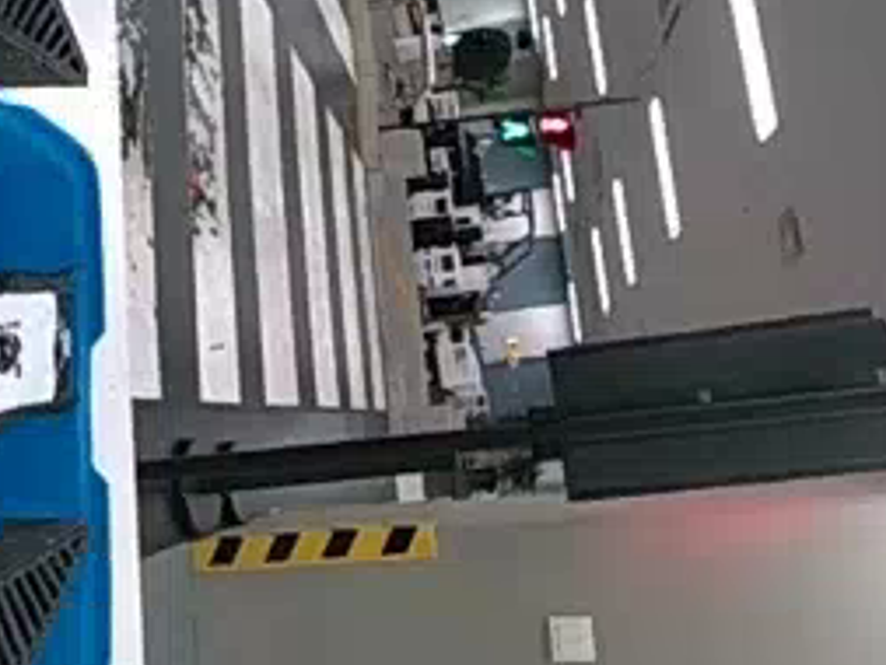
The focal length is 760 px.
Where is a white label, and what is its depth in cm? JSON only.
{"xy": [5, 323], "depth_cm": 36.0}
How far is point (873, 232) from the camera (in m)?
3.30
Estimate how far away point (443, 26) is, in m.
8.47
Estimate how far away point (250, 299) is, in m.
3.37
